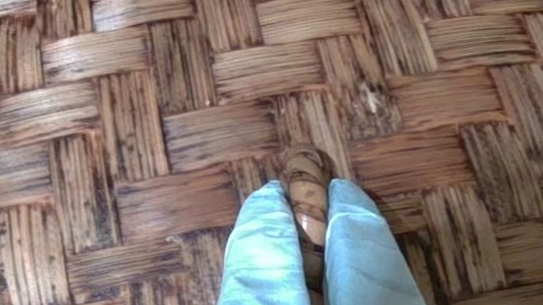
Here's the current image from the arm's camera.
[request] Say whether the spot at pixel (76, 193) is located less than 300 millimeters from the camera that shot this.
[reply] yes
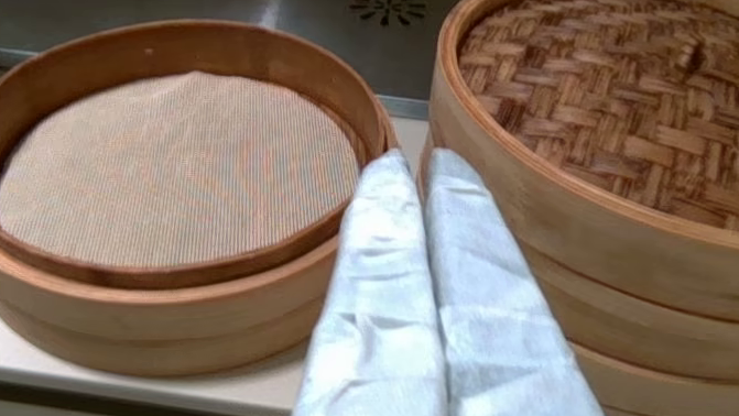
[request] Say whether the spot at pixel (193, 300) is located less than 700 millimeters from the camera that shot this.
[reply] yes
